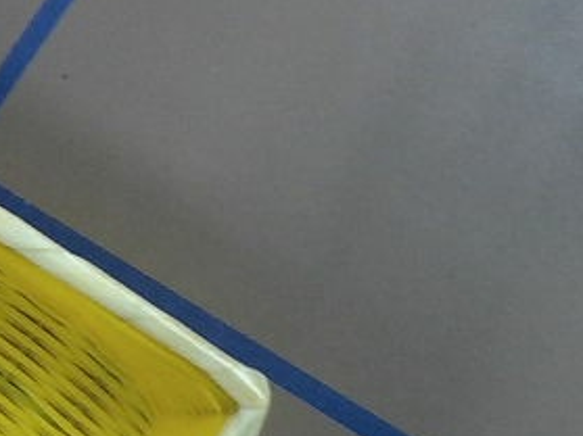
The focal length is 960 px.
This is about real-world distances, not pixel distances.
what is distance between the point at [178, 71] and the point at [289, 311]
No need to be exact. Answer: My estimate is 11 cm.
what is distance between the point at [398, 320] and the point at [404, 69]
No need to be exact. Answer: My estimate is 10 cm.
what is distance between the point at [475, 19] and the point at [389, 140]
No need to be exact. Answer: My estimate is 6 cm.
Estimate the camera's range to the point at [410, 15]. No need to be exact. Answer: Estimated at 40 cm.
The point at [178, 71] — depth? No need to be exact. Answer: It's roughly 41 cm from the lens.
distance from camera to the point at [289, 311]? No need to be exact. Answer: Its depth is about 39 cm.
